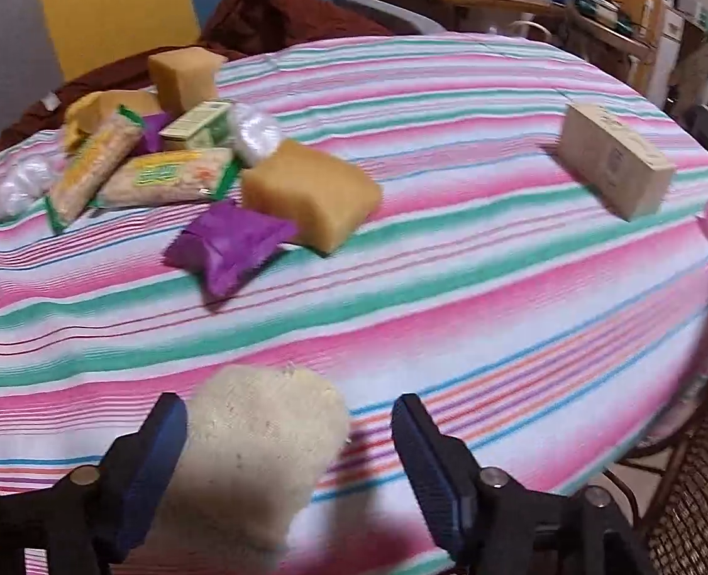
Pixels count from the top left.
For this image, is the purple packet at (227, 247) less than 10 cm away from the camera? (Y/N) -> N
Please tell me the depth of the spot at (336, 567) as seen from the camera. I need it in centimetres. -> The camera is 12.1 cm from the spot at (336, 567).
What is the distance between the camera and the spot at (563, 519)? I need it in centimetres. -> Roughly 6.4 cm from the viewpoint.
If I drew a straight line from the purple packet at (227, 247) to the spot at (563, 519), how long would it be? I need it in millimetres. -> Approximately 175 mm.
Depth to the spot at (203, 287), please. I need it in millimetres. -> Roughly 199 mm.
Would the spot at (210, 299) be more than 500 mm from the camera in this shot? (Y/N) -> N
